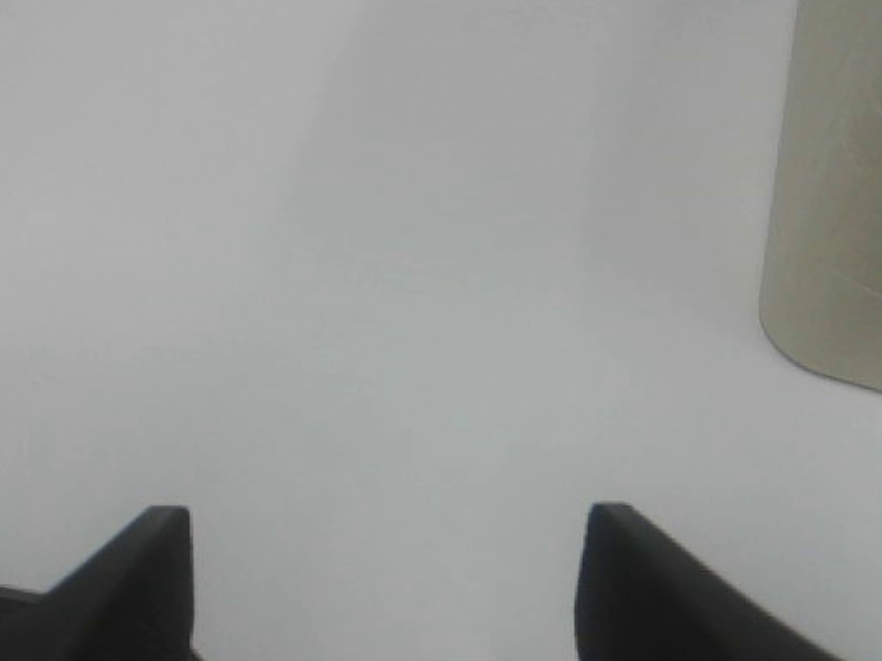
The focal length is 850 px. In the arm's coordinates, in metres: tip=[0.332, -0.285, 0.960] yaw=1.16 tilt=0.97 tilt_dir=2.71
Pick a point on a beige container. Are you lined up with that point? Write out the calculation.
Beige container: pixel (853, 187)
Going straight down, the gripper lands: below the image
Error right in the image ≈ 0.179 m
Error up in the image ≈ 0.184 m
Image right, in the arm's axes = (cos(yaw), sin(yaw)) = (cos(1.16), sin(1.16)) = (0.399, 0.917)
Image up, in the arm's axes = (-sin(yaw), cos(yaw)) = (-0.917, 0.399)
Move = error right × image right + error up × image up = 0.179 × (0.399, 0.917) + 0.184 × (-0.917, 0.399) = (-0.097, 0.238) m
New position = tip + move = (0.332, -0.285) + (-0.097, 0.238) = (0.235, -0.047) m
Distance to move = √((-0.097)² + 0.238²) = 0.257 m
Lined up (within 0.02 m)? 0.257 ≥ 0.02, so no
